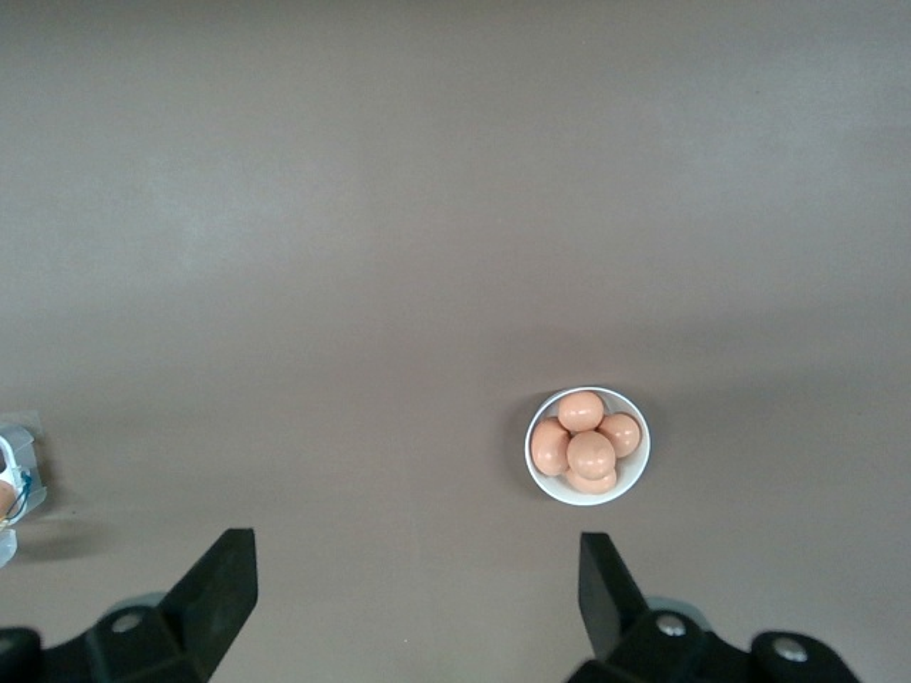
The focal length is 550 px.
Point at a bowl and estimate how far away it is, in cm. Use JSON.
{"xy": [631, 466], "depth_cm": 53.2}
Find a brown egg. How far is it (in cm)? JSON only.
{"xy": [548, 437], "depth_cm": 52.7}
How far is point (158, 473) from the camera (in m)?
0.580
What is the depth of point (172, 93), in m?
0.516
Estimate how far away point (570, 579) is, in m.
0.594
